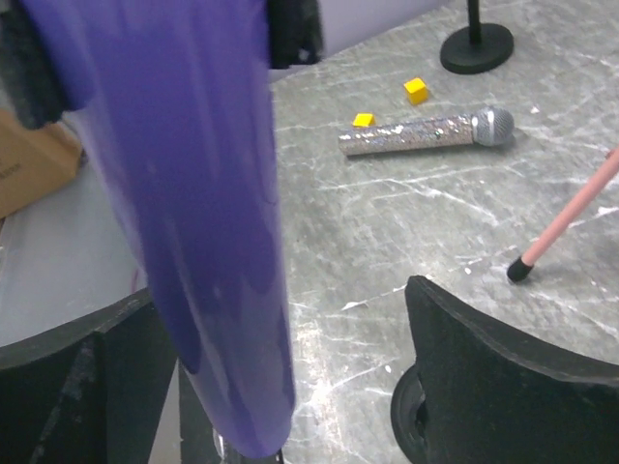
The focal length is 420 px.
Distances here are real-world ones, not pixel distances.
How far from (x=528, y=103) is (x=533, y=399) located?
61.2cm

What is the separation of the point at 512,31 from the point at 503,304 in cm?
46.8

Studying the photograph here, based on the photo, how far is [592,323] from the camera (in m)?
0.404

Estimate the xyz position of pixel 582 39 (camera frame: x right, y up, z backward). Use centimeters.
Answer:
(39.8, 28.1, -60.2)

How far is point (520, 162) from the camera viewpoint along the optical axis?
0.527 meters

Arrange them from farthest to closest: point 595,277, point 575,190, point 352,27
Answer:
point 352,27 > point 575,190 > point 595,277

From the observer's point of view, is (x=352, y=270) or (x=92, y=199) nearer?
(x=352, y=270)

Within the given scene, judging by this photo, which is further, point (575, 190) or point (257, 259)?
point (575, 190)

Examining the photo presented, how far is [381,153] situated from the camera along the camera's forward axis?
2.026 feet

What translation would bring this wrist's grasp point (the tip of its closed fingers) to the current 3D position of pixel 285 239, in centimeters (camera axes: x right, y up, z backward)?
(-2.9, 0.8, -44.4)

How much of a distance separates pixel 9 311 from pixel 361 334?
2.040 ft

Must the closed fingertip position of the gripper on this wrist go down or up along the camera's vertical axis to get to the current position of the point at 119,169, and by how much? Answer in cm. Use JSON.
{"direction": "up", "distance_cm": 2.8}

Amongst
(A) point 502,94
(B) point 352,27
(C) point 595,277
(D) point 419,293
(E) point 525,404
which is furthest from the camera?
(B) point 352,27

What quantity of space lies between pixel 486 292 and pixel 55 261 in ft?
2.324

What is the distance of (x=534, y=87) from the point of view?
58.5 cm

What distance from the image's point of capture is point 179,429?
1.607 feet

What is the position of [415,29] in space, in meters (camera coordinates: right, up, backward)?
(0.190, 0.364, -0.749)

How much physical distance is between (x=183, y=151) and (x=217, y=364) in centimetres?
5.9

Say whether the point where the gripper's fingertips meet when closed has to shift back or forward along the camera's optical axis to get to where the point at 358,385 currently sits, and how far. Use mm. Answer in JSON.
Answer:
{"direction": "forward", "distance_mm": 301}

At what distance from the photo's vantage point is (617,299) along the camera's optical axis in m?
0.407

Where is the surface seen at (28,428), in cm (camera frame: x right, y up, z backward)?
(-4.3, -3.0, -6.4)

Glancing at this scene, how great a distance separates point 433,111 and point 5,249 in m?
0.838

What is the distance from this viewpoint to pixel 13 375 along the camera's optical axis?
6.1 cm

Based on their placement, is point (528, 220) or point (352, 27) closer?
point (528, 220)

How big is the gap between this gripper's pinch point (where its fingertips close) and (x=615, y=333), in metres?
0.390

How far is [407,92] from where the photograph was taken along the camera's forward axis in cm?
64.4

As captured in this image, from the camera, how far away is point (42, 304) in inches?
27.28
